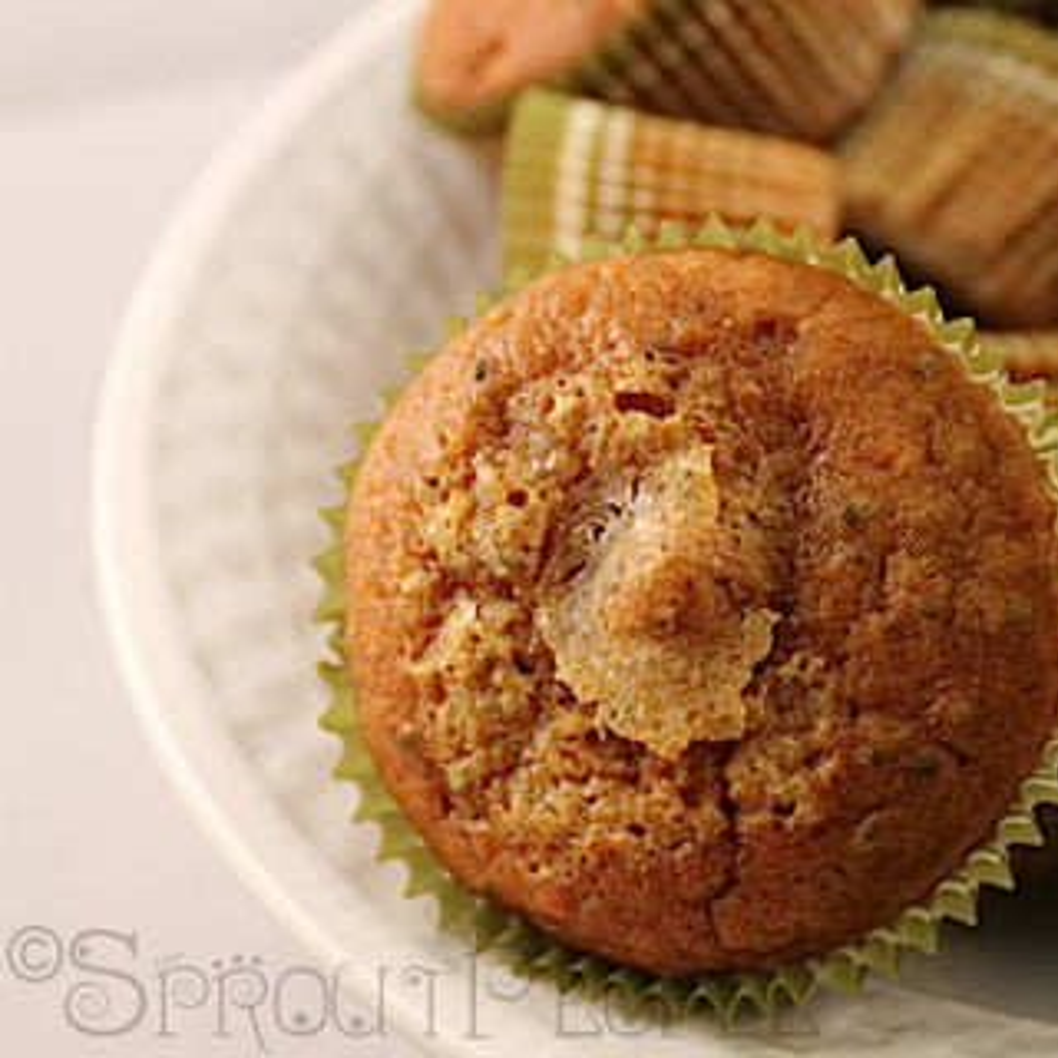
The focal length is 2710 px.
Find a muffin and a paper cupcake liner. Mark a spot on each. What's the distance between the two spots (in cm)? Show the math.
Muffin: at (712, 616), depth ≈ 22.4 cm
Paper cupcake liner: at (917, 917), depth ≈ 23.8 cm
Offset across the image ≈ 3.2 cm
Depth offset = 23.8 - 22.4 = 1.4 cm
Distance = √(offset across the image² + depth offset²) = √(3.2² + 1.4²) = 3.5 cm
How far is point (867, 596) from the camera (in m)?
0.226
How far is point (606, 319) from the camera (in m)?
0.233
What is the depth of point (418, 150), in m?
0.317
